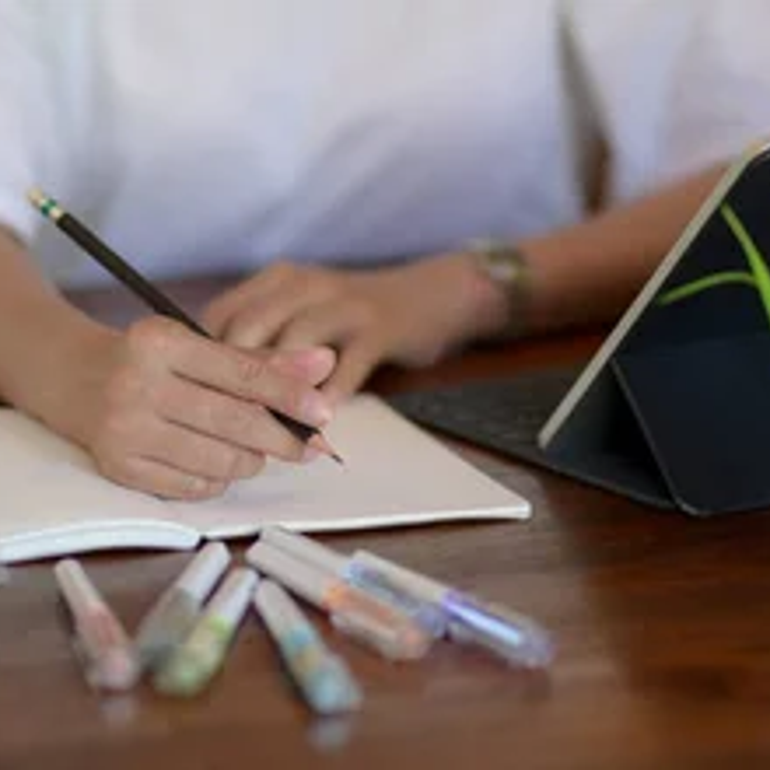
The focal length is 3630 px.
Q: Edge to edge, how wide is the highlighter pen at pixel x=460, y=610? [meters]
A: 0.015 m
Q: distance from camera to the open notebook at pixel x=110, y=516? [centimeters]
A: 131.2 cm
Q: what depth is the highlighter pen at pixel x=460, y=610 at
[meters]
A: 1.201 m
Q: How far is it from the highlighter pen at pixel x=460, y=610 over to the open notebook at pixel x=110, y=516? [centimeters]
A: 16.8 cm
